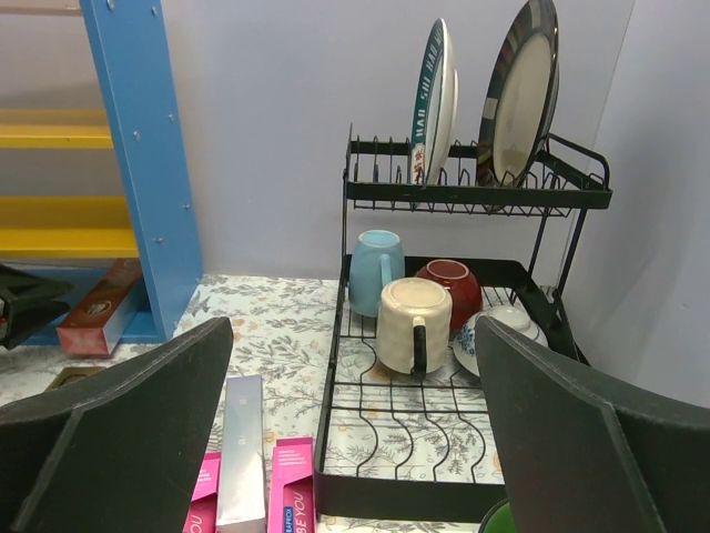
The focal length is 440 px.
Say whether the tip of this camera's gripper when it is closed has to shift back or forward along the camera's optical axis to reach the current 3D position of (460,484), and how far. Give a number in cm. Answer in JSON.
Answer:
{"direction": "forward", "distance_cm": 19.2}

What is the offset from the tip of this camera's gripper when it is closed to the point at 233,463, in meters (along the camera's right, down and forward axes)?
(-0.106, 0.150, 0.232)

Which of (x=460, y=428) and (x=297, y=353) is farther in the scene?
(x=297, y=353)

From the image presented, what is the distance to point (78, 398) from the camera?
7.8 centimetres

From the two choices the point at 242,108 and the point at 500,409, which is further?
the point at 242,108

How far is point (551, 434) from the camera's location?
9.1 centimetres

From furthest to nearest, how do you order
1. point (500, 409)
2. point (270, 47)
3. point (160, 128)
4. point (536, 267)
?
point (536, 267)
point (270, 47)
point (160, 128)
point (500, 409)

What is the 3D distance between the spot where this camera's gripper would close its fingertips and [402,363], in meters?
0.369

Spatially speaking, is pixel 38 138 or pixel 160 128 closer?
pixel 38 138

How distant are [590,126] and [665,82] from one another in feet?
0.489

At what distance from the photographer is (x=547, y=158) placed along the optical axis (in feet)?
1.875

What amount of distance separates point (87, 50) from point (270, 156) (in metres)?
0.280

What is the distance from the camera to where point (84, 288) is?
675 mm

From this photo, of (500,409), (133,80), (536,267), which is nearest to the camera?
(500,409)

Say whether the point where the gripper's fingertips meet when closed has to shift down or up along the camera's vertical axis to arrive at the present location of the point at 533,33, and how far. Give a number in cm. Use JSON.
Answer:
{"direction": "up", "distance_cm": 27.0}

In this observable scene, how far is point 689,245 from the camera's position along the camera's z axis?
1.391 feet

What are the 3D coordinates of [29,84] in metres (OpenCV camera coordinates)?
(-0.467, -0.267, 0.617)

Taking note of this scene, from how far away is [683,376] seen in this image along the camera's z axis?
420mm

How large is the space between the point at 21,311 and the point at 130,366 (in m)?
0.530

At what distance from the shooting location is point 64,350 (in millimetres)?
540

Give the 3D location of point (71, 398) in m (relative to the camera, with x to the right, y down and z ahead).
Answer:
(-0.052, 0.023, 0.078)

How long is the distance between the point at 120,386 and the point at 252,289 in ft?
2.145

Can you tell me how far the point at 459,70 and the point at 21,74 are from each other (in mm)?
619

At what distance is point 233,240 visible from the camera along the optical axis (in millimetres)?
744

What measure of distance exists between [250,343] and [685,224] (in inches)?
20.59

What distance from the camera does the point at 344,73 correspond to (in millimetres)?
612

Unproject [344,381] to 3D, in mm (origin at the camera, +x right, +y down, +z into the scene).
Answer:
(-13, 135, 536)
